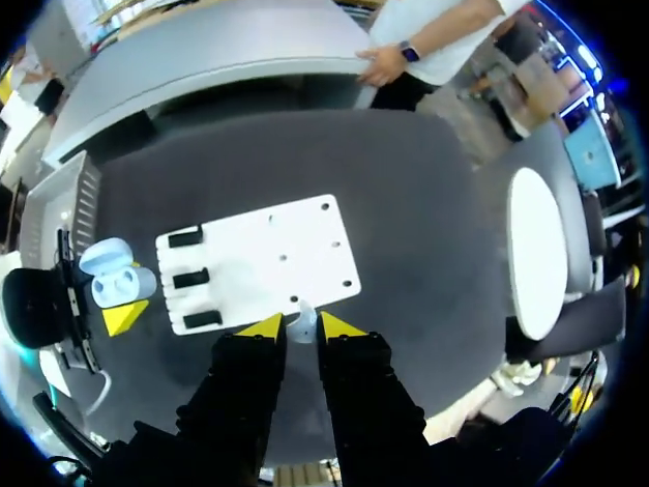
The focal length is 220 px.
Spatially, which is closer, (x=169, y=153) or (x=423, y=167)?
(x=169, y=153)

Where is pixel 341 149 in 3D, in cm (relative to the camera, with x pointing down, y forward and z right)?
(-16.4, 36.0, 3.1)

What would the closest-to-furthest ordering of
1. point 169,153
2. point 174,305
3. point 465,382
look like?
point 174,305, point 169,153, point 465,382

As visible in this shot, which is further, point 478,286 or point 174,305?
point 478,286

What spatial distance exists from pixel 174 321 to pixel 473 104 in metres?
2.539

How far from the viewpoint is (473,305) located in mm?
358

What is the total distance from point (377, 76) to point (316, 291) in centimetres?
53.1

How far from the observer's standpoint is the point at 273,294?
299 mm

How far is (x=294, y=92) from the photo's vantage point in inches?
44.49

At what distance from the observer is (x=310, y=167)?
0.345 m

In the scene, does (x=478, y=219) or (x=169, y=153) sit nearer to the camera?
(x=169, y=153)

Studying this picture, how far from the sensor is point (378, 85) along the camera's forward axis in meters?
0.455

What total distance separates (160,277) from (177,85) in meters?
0.465

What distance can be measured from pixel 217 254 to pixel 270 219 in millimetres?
94

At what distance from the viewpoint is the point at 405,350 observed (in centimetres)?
32.2

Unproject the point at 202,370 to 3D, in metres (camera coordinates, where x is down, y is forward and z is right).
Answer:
(0.201, 0.260, -0.186)

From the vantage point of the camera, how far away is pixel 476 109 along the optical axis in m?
1.432

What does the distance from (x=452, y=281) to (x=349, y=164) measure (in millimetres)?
286

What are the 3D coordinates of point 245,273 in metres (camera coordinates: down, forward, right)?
(0.043, 0.296, -0.111)

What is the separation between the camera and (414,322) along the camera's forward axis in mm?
332

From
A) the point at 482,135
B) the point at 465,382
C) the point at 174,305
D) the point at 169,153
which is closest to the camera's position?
the point at 174,305

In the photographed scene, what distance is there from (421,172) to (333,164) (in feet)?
0.582

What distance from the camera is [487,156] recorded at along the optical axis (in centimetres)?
130.5
